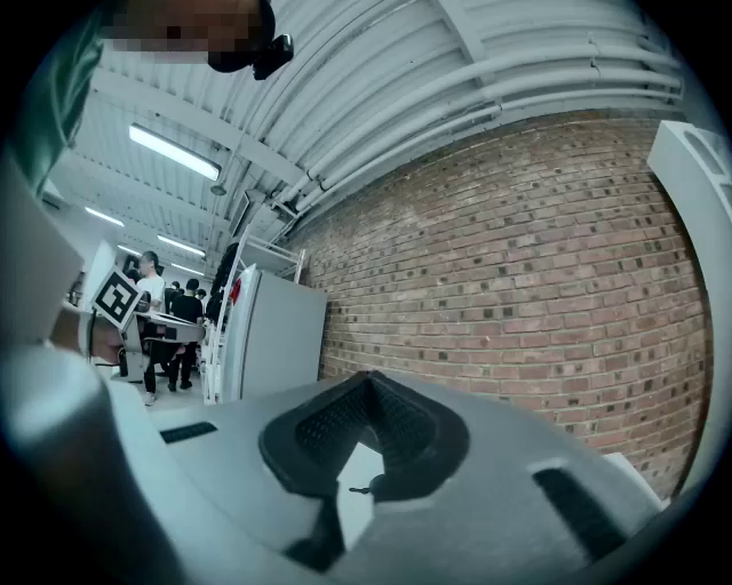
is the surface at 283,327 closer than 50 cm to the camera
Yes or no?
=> No
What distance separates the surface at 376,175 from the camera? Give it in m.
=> 1.377
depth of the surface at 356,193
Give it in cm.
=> 152.8
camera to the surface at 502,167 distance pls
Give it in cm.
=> 68.5
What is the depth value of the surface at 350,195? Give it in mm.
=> 1580
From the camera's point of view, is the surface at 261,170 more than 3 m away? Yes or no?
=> No
